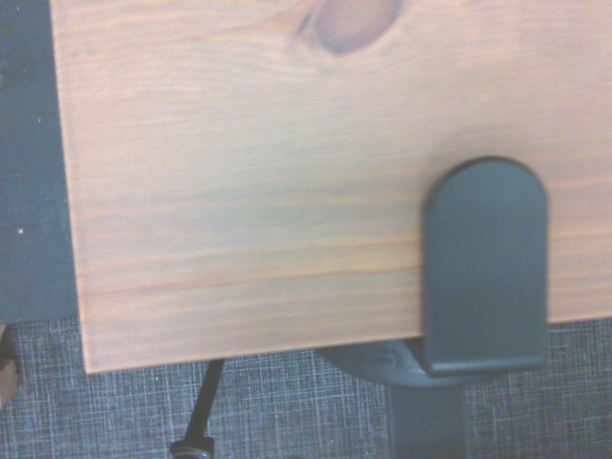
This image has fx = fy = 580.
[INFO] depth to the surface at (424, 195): 18.4 cm.
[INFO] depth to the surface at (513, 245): 17.6 cm.
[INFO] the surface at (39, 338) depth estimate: 93.5 cm.
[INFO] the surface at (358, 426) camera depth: 95.4 cm.
